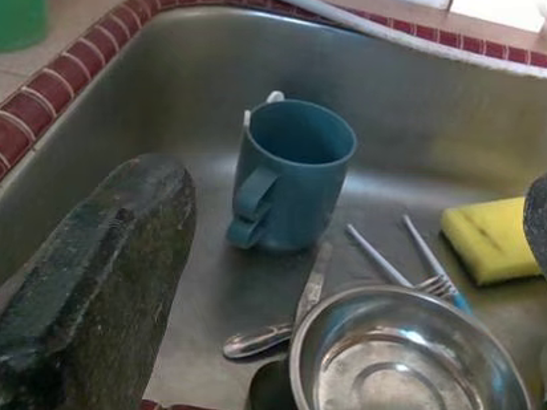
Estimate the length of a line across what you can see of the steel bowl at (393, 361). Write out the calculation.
Physical span ~ 14.4 cm
Edge pixels: (292, 348), (522, 378)
Span in the image = sqrt((522 - 292)**2 + (378 - 348)**2) = 232 px
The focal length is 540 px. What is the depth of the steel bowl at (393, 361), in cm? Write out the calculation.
Depth = focal length * physical span / span in the image = 540 * 14.4 / 232 = 33.5 cm
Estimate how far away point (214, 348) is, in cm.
32.5
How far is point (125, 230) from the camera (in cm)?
7.1
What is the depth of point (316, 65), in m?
0.421
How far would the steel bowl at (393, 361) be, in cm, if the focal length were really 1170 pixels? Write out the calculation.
Depth = focal length * physical span / span in the image = 1170 * 14.4 / 232 = 72.6 cm
